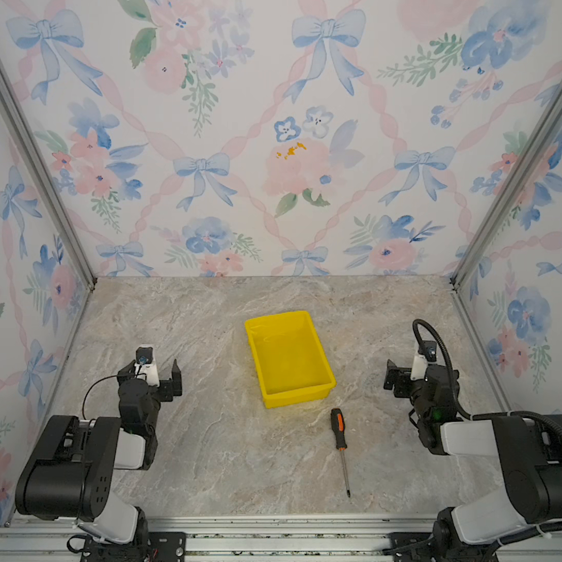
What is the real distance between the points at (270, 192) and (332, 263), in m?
0.321
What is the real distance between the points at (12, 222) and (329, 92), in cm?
76.8
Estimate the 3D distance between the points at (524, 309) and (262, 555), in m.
0.855
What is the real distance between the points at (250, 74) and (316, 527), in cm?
96.3
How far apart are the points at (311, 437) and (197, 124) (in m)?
0.781
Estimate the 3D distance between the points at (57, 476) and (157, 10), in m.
0.825
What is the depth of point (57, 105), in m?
0.856
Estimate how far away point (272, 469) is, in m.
0.861
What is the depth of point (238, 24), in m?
0.754
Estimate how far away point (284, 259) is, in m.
1.210
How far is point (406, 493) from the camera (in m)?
0.831
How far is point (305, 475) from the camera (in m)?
0.857
